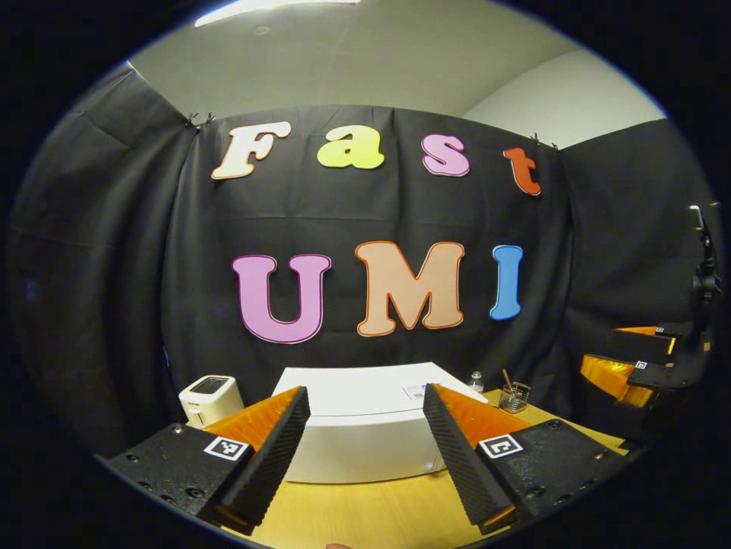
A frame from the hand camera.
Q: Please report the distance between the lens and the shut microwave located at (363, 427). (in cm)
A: 30.9
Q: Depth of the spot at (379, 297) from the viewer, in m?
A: 0.687
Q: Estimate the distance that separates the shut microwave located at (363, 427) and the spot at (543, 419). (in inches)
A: 24.1
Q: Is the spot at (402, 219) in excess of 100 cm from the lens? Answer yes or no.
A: no
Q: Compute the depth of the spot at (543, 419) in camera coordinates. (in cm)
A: 46.0
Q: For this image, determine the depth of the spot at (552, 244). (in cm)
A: 77.7
